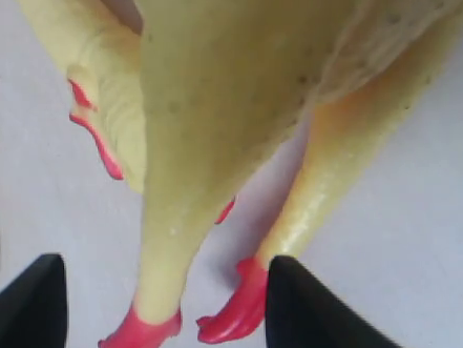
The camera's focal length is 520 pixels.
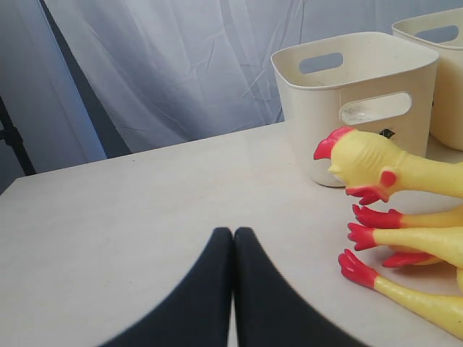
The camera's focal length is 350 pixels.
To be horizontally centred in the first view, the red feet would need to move right.
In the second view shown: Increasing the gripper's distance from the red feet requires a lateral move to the left.
